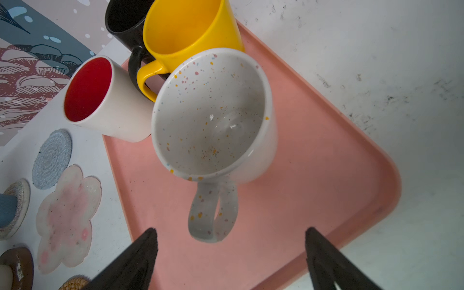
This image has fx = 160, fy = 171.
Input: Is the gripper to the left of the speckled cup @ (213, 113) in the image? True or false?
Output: False.
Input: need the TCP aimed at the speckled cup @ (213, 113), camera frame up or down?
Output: Up.
